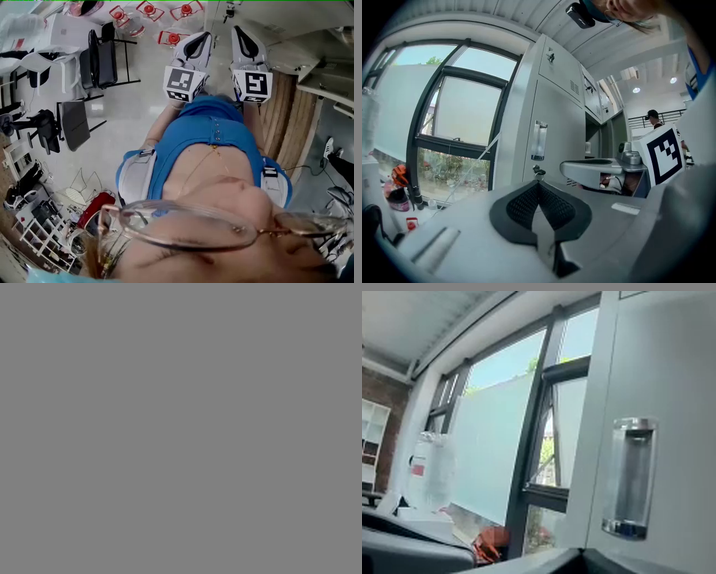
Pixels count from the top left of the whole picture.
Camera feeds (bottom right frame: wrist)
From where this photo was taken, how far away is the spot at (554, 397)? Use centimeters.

154.0 centimeters.

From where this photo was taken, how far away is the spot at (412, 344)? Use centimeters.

333.5 centimeters.

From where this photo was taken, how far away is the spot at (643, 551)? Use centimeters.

13.5 centimeters.

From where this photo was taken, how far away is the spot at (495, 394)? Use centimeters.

215.2 centimeters.

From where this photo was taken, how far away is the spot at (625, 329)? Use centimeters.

21.5 centimeters.

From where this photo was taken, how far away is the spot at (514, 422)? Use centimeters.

177.0 centimeters.

